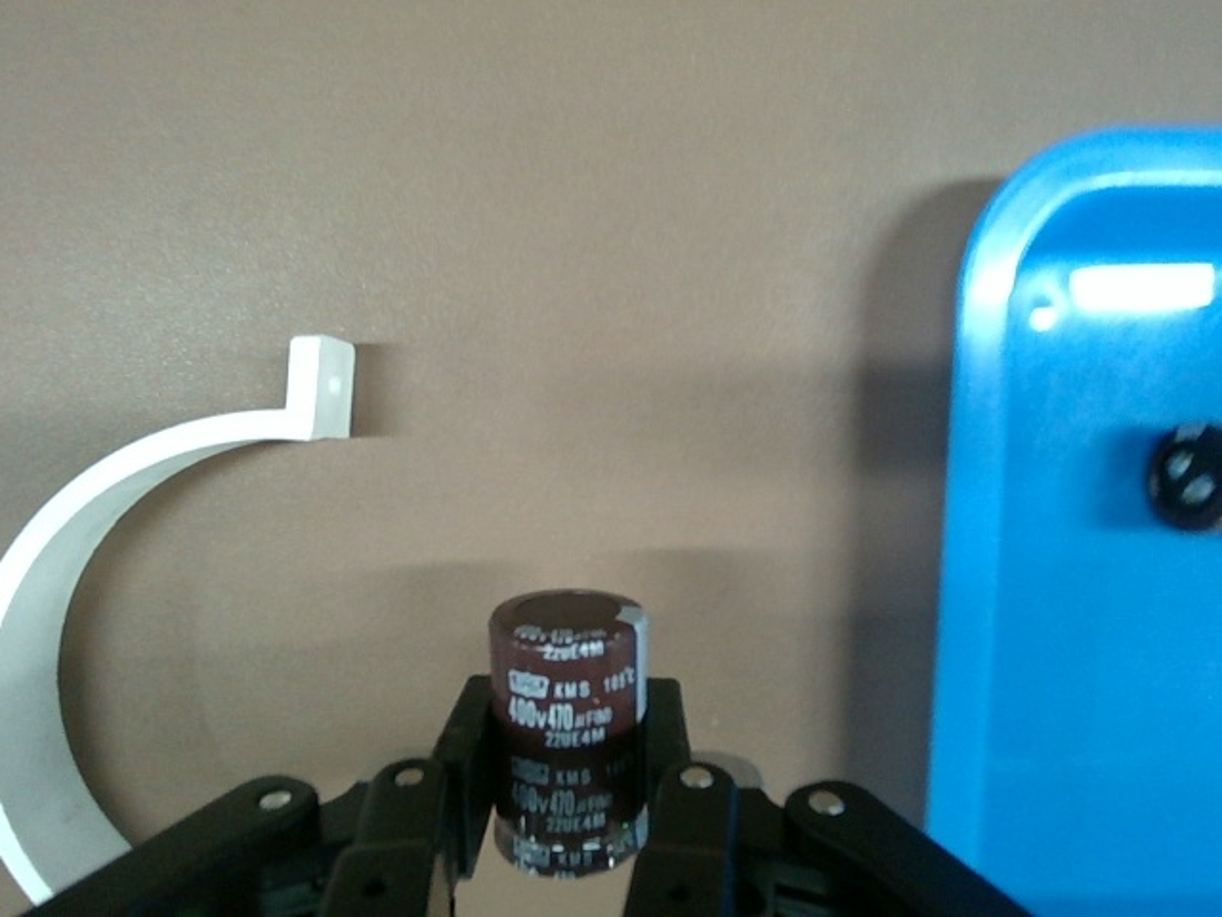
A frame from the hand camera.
I'm curious how long the capacitor at (569, 648) is.
Answer:
5.1 cm.
Would you say the capacitor at (569, 648) is wider than 5 cm? True or false?
Answer:
False.
Which is nearer to us in this shot, the blue tray or the capacitor at (569, 648)?
Answer:
The capacitor.
I'd like the distance from the camera to the curved white bracket.
Answer:
19.8 cm.
